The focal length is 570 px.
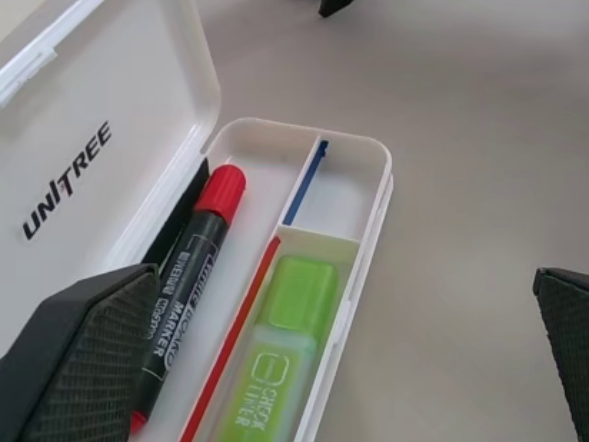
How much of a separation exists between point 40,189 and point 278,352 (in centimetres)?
10.3

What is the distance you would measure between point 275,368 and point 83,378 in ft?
0.483

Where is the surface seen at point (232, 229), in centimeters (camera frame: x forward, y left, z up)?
(26.8, 2.9, -0.4)

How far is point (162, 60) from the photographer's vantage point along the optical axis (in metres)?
0.247

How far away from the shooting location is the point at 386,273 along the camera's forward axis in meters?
0.245

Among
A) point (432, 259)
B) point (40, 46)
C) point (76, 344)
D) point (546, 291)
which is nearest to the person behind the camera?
point (76, 344)

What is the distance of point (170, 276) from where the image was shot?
9.30 inches

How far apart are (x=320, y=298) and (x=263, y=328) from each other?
0.087 ft

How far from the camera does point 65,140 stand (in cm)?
20.4

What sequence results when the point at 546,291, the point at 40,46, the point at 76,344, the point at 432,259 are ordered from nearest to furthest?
the point at 76,344 < the point at 546,291 < the point at 40,46 < the point at 432,259

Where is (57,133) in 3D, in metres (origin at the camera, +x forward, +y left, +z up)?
(0.200, 0.082, 0.030)

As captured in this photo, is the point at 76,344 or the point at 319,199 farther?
the point at 319,199

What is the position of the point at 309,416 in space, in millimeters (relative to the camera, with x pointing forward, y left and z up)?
(196, -5, -69)

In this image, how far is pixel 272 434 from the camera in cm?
19.6

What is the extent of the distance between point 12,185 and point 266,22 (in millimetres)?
257

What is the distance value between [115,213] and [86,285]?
0.161 m

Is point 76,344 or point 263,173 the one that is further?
point 263,173

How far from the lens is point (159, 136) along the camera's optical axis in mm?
261

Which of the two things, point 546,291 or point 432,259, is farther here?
point 432,259

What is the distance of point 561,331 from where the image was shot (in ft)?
0.305

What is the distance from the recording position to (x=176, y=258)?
0.242 metres

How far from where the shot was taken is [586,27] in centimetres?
35.4

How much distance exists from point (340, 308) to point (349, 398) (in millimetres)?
35
